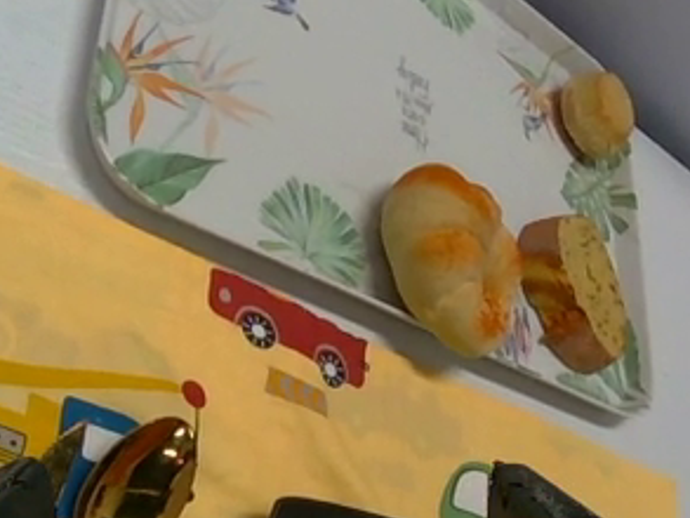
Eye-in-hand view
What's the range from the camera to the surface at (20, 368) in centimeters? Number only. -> 36.1
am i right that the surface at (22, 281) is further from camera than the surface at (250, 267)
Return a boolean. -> false
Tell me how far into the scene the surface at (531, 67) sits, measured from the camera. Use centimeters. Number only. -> 72.6
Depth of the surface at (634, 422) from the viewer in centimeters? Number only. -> 66.2
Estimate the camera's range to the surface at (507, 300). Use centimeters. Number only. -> 55.1
